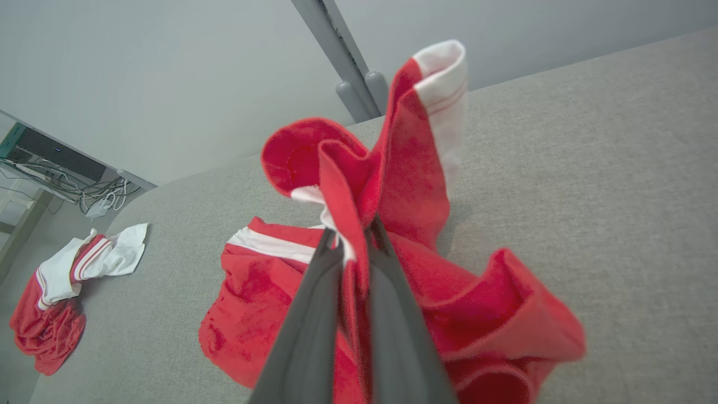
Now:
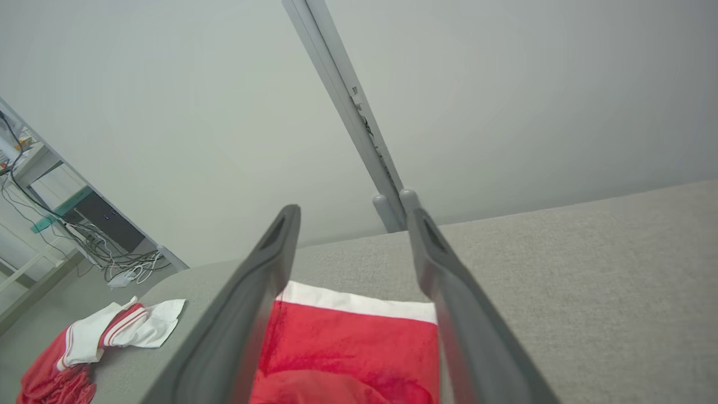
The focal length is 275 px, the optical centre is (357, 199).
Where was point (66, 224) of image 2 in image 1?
[16, 165]
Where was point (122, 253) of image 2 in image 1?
[87, 184]
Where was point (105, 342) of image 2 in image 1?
[76, 277]
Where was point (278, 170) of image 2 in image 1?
[218, 65]
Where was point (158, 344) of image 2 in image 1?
[131, 270]
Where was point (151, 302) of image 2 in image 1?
[115, 230]
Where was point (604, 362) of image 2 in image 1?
[575, 241]
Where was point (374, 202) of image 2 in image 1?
[338, 91]
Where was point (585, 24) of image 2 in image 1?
out of view
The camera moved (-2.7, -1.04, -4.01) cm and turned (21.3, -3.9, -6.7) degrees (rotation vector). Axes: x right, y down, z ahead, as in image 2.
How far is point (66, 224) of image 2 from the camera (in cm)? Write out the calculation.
Match in image 1: (16, 165)
Lens distortion: too large to triangulate
Depth ~ 161.0 cm
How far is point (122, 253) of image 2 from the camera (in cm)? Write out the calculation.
Match in image 1: (87, 184)
Lens distortion: too large to triangulate
Depth ~ 180.7 cm
